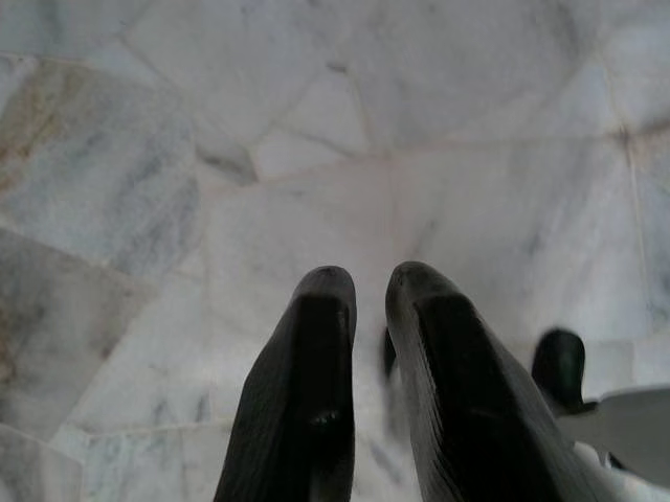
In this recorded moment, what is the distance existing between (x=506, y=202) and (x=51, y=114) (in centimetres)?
82.8

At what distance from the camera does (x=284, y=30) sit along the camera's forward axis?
731 millimetres

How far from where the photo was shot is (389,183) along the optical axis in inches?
27.29

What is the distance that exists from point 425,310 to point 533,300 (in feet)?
2.165

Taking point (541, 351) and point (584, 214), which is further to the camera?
point (584, 214)

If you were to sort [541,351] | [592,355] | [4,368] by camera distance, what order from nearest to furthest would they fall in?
[541,351]
[592,355]
[4,368]

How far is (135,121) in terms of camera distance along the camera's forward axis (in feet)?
2.476

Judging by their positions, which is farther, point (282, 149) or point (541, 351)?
point (282, 149)

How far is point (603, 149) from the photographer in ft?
2.192

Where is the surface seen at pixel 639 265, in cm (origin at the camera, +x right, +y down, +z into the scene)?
(46.4, 2.4, 65.3)

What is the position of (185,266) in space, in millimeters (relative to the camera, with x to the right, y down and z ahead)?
(-258, 28, 717)

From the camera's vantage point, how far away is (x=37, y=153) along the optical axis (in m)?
0.772

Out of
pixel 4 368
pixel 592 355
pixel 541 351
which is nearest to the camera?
pixel 541 351

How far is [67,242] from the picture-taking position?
29.19 inches

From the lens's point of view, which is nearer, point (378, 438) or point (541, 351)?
point (541, 351)

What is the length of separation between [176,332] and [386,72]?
558 mm

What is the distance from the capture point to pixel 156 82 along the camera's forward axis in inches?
30.13

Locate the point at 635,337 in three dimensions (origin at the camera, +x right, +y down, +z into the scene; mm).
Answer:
(455, 135, 647)

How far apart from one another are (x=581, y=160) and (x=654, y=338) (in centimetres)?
29.5

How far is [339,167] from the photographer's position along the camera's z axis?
2.307 feet

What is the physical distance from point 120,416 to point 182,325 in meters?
0.188

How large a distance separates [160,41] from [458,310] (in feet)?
2.912

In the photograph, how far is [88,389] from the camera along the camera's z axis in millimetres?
723
